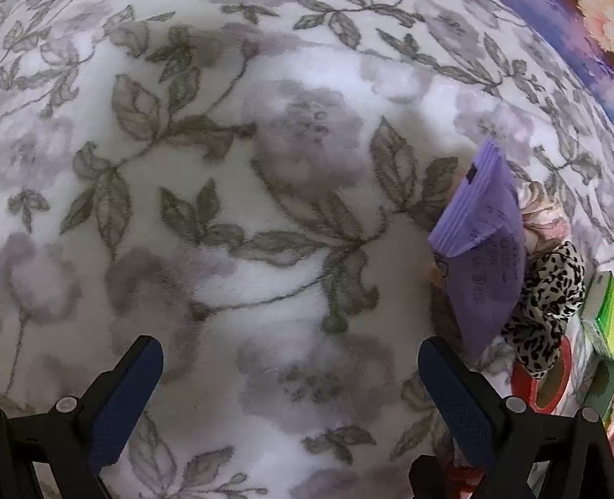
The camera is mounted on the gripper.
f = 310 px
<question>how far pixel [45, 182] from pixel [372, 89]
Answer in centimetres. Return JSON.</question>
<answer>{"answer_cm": 19.3}</answer>
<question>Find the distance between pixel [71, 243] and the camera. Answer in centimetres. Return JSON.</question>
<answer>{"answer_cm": 12.3}</answer>
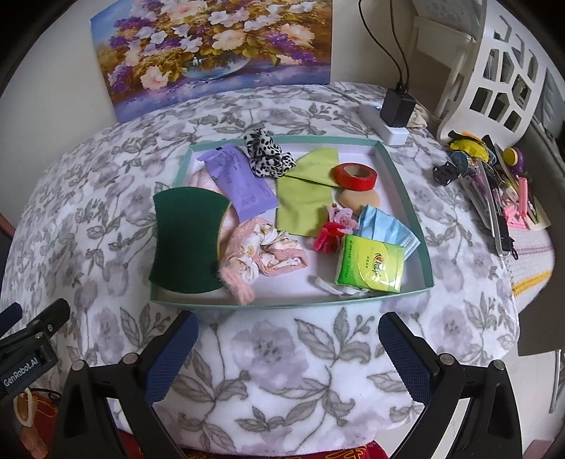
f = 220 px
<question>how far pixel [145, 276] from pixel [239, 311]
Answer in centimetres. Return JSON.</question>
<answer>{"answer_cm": 12.9}</answer>
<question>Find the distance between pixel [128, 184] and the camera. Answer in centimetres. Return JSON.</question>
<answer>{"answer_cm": 29.1}</answer>
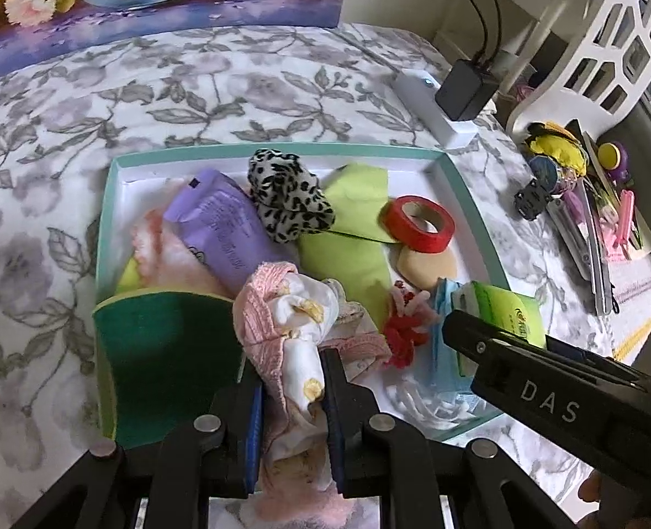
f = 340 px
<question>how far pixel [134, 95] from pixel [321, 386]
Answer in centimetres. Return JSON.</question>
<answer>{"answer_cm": 33.3}</answer>
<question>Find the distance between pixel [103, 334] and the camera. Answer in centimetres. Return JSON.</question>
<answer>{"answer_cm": 11.7}</answer>
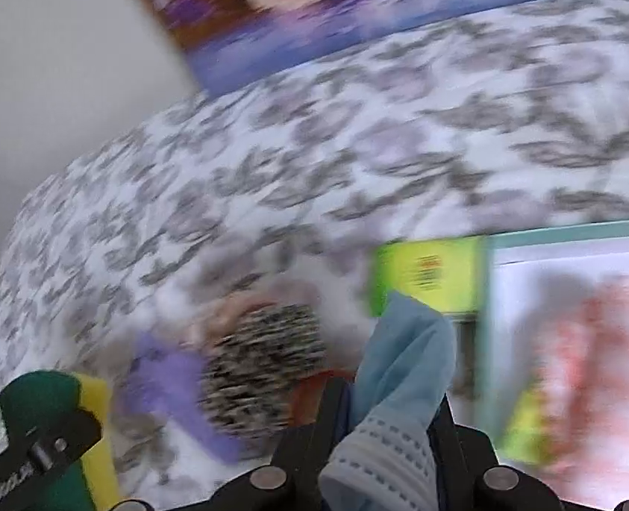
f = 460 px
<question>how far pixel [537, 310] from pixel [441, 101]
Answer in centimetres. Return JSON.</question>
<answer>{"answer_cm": 19.4}</answer>
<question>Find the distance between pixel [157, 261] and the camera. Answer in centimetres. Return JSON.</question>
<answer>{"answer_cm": 42.0}</answer>
